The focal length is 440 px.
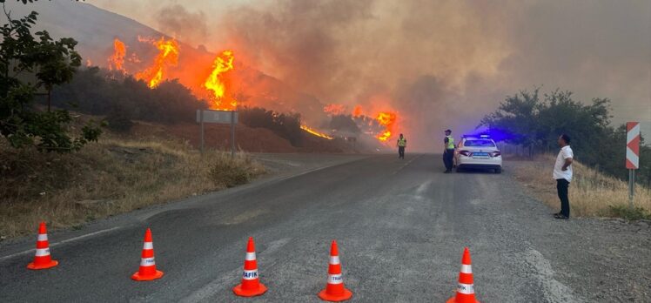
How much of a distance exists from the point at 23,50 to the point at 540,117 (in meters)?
29.1

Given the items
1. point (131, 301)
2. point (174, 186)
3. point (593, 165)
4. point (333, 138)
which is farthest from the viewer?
point (333, 138)

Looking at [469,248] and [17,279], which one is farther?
[469,248]

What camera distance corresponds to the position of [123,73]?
2405 inches

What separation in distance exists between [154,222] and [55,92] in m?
29.6

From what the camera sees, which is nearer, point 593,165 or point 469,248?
point 469,248

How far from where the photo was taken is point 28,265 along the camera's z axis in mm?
5324

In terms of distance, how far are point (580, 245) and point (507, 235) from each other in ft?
3.32

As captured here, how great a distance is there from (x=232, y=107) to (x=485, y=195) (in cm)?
4494

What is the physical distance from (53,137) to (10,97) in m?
1.02

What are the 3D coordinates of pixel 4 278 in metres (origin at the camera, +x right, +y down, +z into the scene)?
(-3.60, 1.42, 4.91)

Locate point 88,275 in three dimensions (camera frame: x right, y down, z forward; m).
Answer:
(-2.72, 1.42, 5.03)

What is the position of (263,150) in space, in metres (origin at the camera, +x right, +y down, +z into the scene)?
(-5.40, -0.11, 38.03)

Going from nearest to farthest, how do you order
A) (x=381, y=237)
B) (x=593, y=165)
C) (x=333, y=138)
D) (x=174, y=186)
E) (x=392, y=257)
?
(x=392, y=257), (x=381, y=237), (x=174, y=186), (x=593, y=165), (x=333, y=138)

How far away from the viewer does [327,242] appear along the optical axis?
6551 millimetres

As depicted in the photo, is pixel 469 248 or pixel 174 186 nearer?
pixel 469 248

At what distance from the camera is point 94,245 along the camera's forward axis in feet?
21.3

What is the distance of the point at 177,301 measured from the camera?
4.21 meters

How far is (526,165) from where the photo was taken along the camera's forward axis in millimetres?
20875

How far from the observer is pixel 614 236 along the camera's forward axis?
7043 mm

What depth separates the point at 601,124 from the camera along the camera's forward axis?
98.1 ft

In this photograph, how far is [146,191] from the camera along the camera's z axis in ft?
38.8

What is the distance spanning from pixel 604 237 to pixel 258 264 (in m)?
5.49
